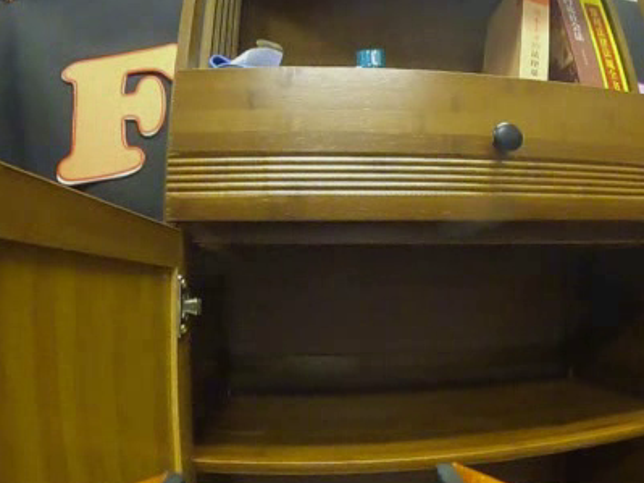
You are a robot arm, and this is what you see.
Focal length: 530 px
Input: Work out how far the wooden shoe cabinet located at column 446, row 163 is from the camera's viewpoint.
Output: About 418 millimeters
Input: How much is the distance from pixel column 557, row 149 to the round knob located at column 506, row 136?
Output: About 62 millimeters
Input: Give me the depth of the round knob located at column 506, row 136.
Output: About 407 millimeters
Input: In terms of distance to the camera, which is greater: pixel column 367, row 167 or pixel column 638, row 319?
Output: Pixel column 638, row 319
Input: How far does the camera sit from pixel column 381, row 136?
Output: About 418 millimeters
